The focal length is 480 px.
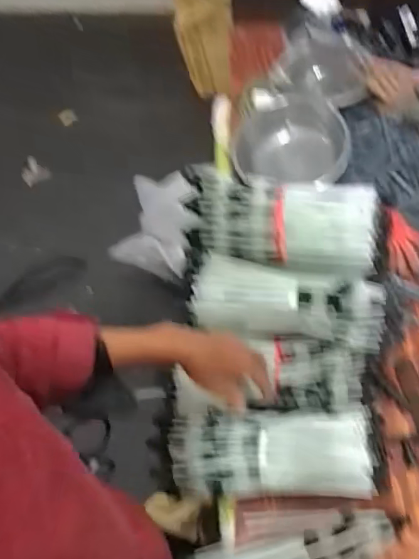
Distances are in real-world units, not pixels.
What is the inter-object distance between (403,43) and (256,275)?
893 mm

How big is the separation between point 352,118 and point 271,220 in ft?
1.407

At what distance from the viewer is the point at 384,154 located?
3.212 feet

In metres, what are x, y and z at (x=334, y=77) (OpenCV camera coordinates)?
(0.289, -0.446, 1.099)

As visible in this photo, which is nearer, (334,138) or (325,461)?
(325,461)

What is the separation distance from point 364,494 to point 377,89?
82.3 cm

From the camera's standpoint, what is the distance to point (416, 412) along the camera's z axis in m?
0.689

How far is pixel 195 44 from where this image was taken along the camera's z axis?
96.84 inches

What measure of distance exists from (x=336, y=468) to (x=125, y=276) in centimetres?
141.9

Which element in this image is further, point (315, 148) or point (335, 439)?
point (315, 148)

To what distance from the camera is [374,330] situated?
0.635 metres

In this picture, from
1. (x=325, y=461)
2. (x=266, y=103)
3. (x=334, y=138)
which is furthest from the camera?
(x=266, y=103)

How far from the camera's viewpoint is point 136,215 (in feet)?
6.048

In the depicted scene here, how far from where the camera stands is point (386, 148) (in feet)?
3.239

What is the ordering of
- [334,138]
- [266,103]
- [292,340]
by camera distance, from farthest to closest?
[266,103], [334,138], [292,340]

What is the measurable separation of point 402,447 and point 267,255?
367 mm

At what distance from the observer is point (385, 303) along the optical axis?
0.620m

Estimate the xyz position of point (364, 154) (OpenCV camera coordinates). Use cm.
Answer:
(32.7, -25.8, 99.4)

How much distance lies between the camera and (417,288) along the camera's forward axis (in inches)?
32.76

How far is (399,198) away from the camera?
93.2 centimetres

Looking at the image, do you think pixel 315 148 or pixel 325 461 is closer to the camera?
pixel 325 461

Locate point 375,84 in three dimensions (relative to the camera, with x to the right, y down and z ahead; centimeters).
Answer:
(35.5, -40.5, 101.3)

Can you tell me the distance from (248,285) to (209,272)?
6.6 cm
